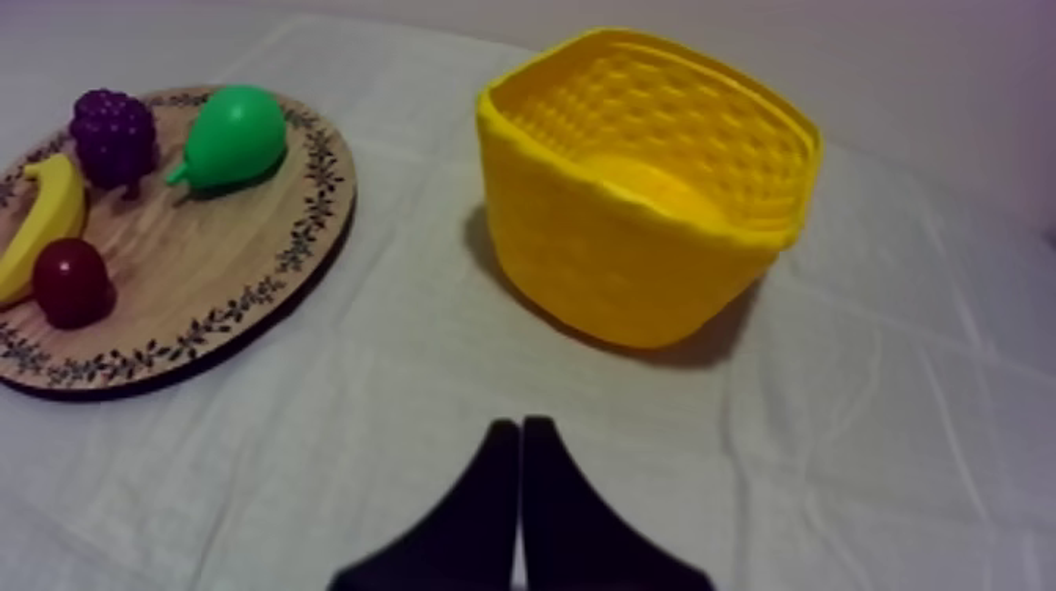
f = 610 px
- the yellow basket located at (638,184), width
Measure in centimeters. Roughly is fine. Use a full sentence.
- The real-world width of the yellow basket located at (638,184) is close to 16 centimeters.
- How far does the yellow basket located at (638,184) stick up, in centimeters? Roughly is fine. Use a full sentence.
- In this pose, the height of the yellow basket located at (638,184) is 11 centimeters.
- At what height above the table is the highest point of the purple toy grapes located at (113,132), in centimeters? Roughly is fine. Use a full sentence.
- The top of the purple toy grapes located at (113,132) is 5 centimeters above the table.
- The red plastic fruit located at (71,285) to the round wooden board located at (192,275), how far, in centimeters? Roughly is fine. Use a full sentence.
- The real-world distance between the red plastic fruit located at (71,285) and the round wooden board located at (192,275) is approximately 8 centimeters.
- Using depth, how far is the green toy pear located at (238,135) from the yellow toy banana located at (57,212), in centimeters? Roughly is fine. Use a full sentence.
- The real-world distance between the green toy pear located at (238,135) and the yellow toy banana located at (57,212) is approximately 14 centimeters.
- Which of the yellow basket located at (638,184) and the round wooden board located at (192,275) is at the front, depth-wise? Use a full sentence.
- Looking at the yellow basket located at (638,184) and the round wooden board located at (192,275), the camera sits closer to the round wooden board.
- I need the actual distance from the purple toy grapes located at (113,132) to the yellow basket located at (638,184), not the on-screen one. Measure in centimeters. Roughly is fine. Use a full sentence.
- The yellow basket located at (638,184) lies at a distance from the purple toy grapes located at (113,132) of about 39 centimeters.
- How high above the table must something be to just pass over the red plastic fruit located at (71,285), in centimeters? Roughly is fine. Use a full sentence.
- The top of the red plastic fruit located at (71,285) is 4 centimeters above the table.
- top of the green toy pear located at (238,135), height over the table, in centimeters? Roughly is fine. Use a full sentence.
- The top of the green toy pear located at (238,135) is 6 centimeters above the table.
